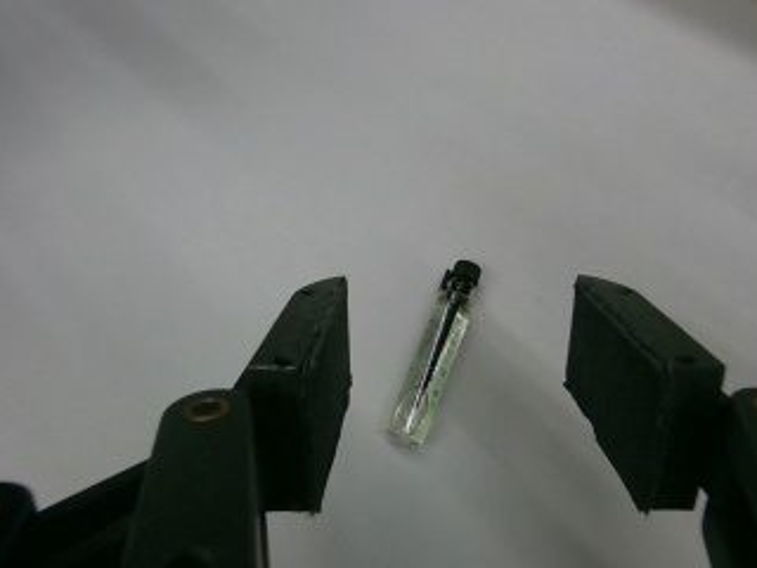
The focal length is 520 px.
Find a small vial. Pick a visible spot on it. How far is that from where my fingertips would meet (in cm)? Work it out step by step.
Where the fingertips would meet: pixel (458, 313), depth ≈ 11.2 cm
Small vial: pixel (426, 377), depth ≈ 13.8 cm
Ahead = object depth - fingertip depth = 13.8 - 11.2 = 2.6 cm
Right of the fingertips ≈ -0.6 cm
Down from the fingertips ≈ 1.9 cm
Total distance = √(ahead² + right² + down²) = √(2.6² + (-0.6)² + 1.9²) = 3.3 cm
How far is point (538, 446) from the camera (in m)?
0.13
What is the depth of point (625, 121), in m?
0.17
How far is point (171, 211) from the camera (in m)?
0.17
